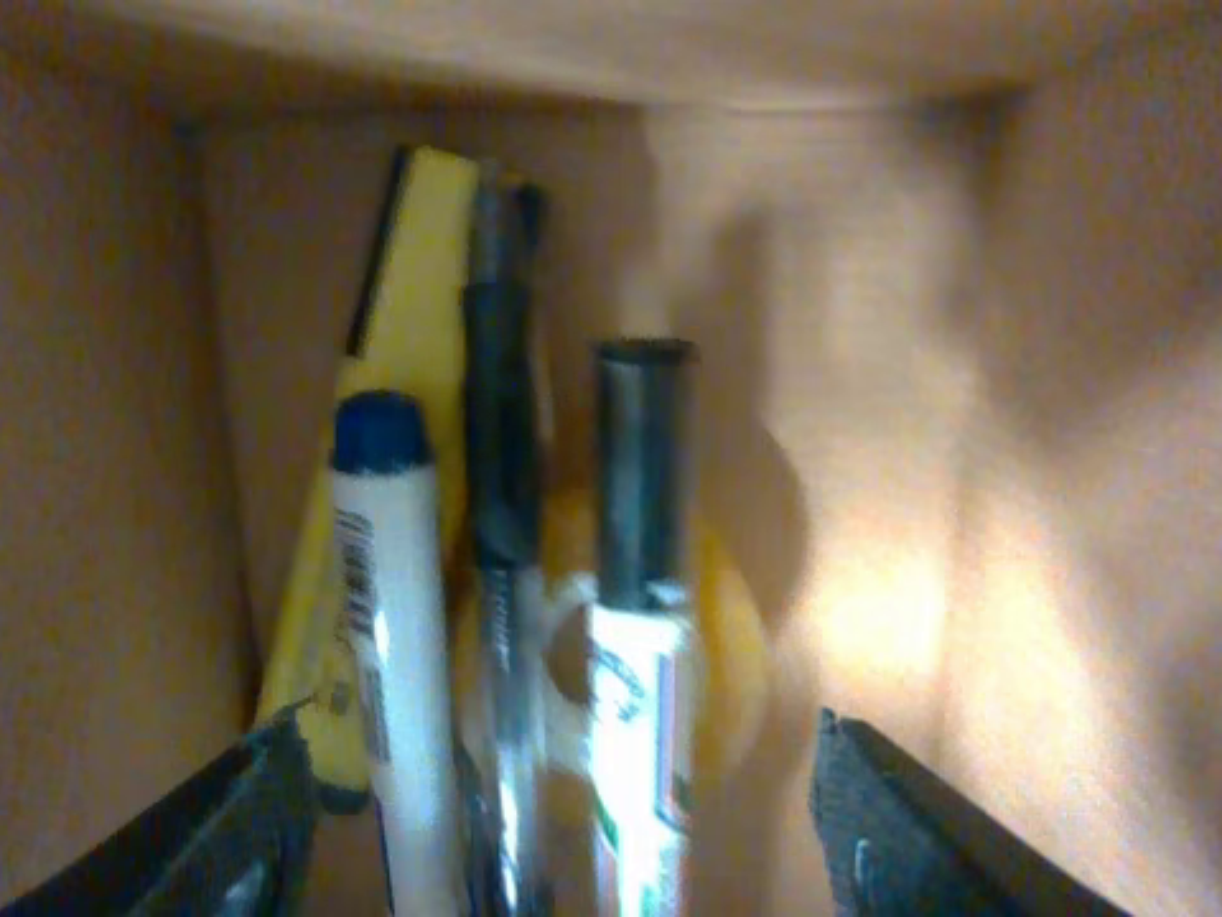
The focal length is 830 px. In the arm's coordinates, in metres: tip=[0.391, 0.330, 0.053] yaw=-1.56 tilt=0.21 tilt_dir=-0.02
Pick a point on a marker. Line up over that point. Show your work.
Marker: pixel (383, 449)
Spot straight below the gripper: (569, 600)
Offset right in the picture ≈ -0.028 m
Offset up in the picture ≈ 0.028 m
Picture right, in the arm's axes = (cos(yaw), sin(yaw)) = (cos(-1.56), sin(-1.56)) = (0.011, -1.000)
Picture up, in the arm's axes = (-sin(yaw), cos(yaw)) = (1.000, 0.011)
Move = offset right × picture right + offset up × picture up = -0.028 × (0.011, -1.000) + 0.028 × (1.000, 0.011) = (0.028, 0.028) m
New position = tip + move = (0.391, 0.330) + (0.028, 0.028) = (0.419, 0.358) m
Distance to move = √(0.028² + 0.028²) = 0.040 m
Lined up before the move (within 0.02 m)? 0.040 ≥ 0.02, so no
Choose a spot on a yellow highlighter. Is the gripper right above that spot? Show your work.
Yellow highlighter: pixel (406, 345)
Spot straight below the gripper: (569, 600)
Offset right in the picture ≈ -0.027 m
Offset up in the picture ≈ 0.043 m
Picture right, in the arm's axes = (cos(yaw), sin(yaw)) = (cos(-1.56), sin(-1.56)) = (0.011, -1.000)
Picture up, in the arm's axes = (-sin(yaw), cos(yaw)) = (1.000, 0.011)
Move = offset right × picture right + offset up × picture up = -0.027 × (0.011, -1.000) + 0.043 × (1.000, 0.011) = (0.043, 0.027) m
New position = tip + move = (0.391, 0.330) + (0.043, 0.027) = (0.434, 0.357) m
Distance to move = √(0.043² + 0.027²) = 0.051 m
Lined up (within 0.02 m)? 0.051 ≥ 0.02, so no
